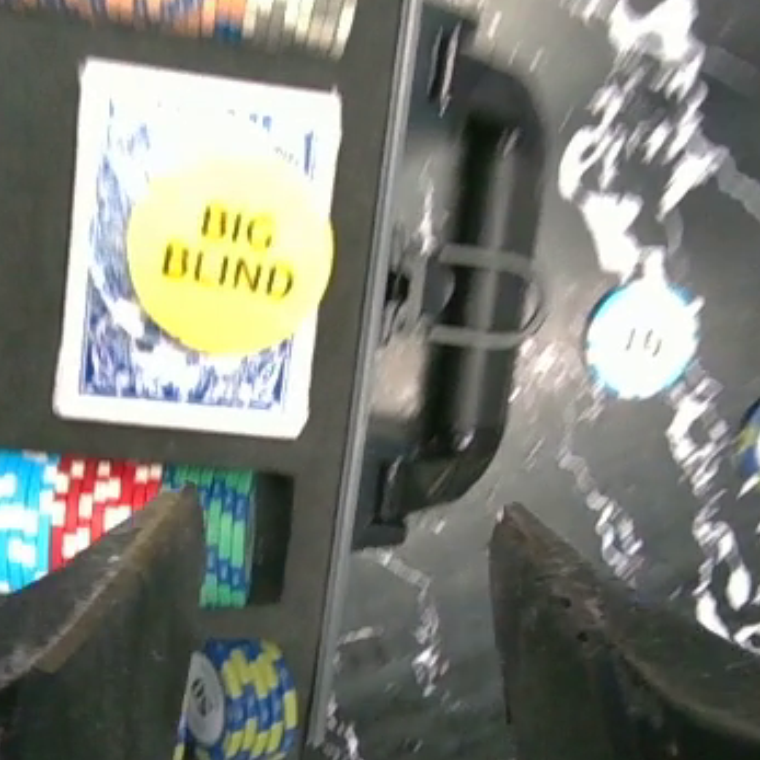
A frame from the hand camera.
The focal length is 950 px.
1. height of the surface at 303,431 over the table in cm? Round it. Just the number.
5
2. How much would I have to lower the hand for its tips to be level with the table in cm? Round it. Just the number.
17
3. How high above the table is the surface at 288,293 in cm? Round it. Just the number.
7
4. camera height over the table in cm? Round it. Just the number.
31
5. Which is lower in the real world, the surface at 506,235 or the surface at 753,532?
surface at 753,532
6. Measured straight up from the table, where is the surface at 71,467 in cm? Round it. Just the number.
6
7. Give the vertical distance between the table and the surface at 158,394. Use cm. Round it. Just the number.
6
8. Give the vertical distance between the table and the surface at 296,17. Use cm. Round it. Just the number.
6
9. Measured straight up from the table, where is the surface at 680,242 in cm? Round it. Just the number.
0
